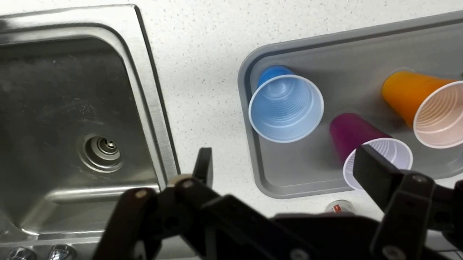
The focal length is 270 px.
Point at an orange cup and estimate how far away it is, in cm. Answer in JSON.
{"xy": [423, 96], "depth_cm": 34.6}
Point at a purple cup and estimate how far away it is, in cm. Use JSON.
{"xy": [352, 132], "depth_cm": 41.1}
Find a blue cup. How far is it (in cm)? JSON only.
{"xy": [287, 105], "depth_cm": 41.5}
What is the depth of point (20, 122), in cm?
59.8
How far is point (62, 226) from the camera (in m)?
0.627
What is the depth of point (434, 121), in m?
0.383
